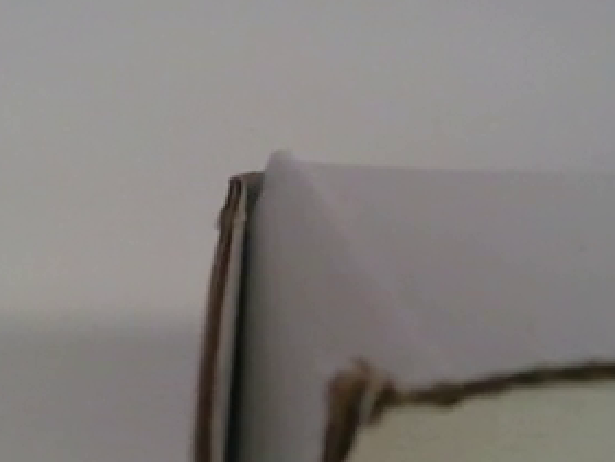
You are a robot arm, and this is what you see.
shallower of the spot at pixel (285, 66) and the spot at pixel (36, 174)	The spot at pixel (36, 174).
the spot at pixel (95, 281)/the spot at pixel (296, 1) closer to camera	The spot at pixel (95, 281).
the spot at pixel (204, 206) camera depth	30.3 centimetres.
measured depth of the spot at pixel (51, 336)	24.7 centimetres.
the spot at pixel (93, 110) distance to camera	32.6 centimetres.
